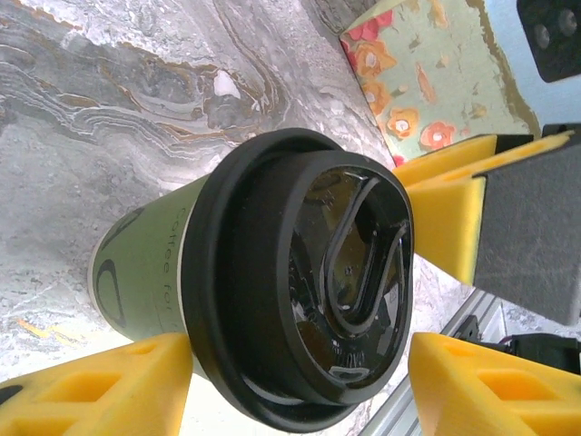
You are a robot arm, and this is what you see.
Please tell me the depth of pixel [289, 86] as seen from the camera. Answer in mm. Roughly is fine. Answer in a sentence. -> The depth is 284 mm.
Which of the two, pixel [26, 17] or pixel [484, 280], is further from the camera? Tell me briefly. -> Pixel [26, 17], I'd say.
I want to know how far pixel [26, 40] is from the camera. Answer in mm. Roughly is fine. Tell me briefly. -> Close to 151 mm.
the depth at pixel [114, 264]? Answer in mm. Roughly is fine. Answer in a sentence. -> I'd estimate 130 mm.
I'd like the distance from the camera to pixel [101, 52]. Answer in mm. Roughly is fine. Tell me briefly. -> About 174 mm.
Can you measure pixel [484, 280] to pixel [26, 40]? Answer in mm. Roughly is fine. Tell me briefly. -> Estimated: 204 mm.
